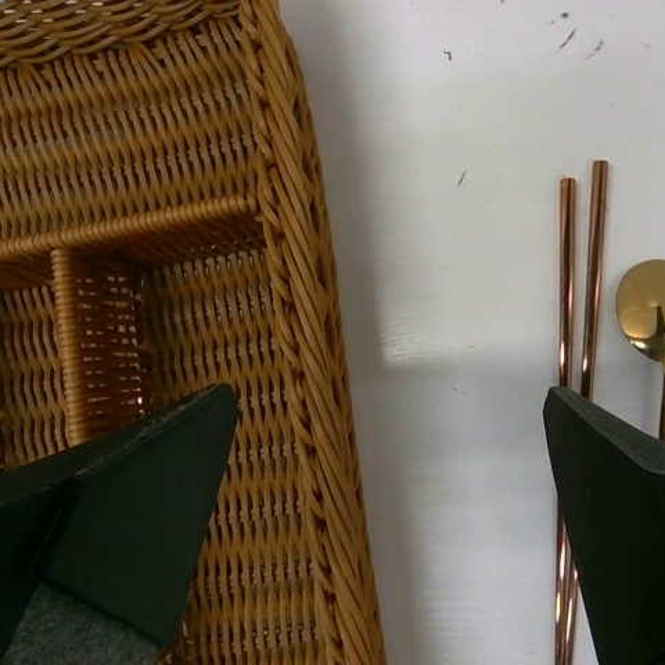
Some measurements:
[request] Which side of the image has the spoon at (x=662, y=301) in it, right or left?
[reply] Right.
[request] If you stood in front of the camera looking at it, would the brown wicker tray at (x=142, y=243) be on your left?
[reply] No.
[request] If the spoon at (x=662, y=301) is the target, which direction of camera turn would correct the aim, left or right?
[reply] Right.
